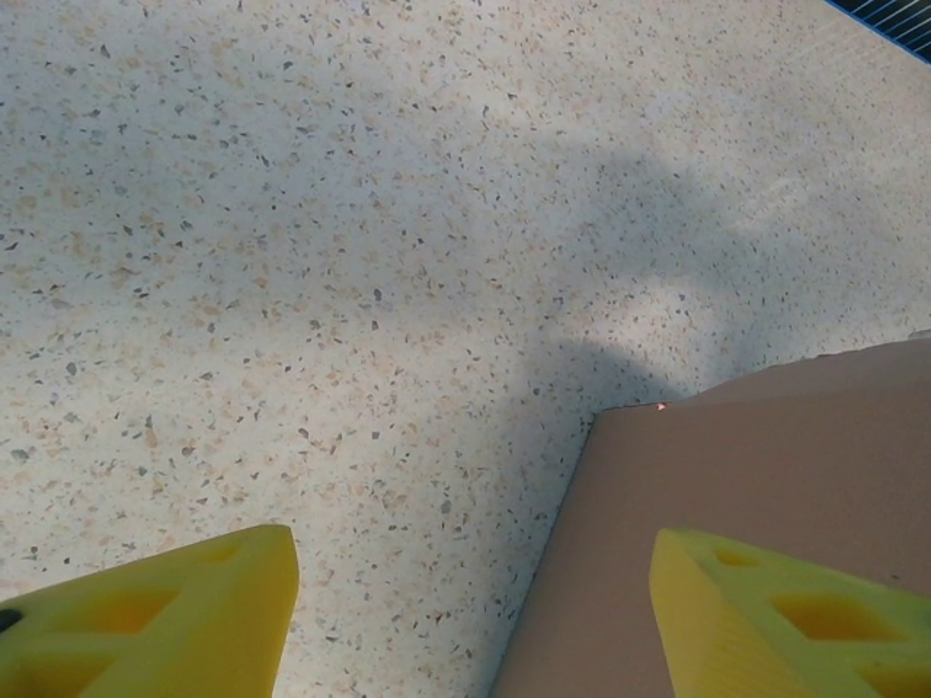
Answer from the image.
Operator: What's the spacing between the jaw tips and the box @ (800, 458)? Use inches.
Robot: Something like 4.0 inches.
